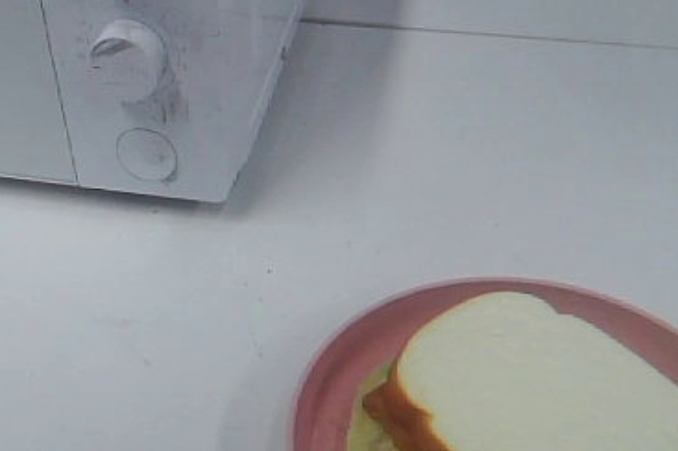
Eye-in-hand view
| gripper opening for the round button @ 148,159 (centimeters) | 3.5 |
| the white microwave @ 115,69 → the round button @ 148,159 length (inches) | 2.7 |
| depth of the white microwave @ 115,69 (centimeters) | 46.7 |
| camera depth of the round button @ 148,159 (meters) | 0.527 |
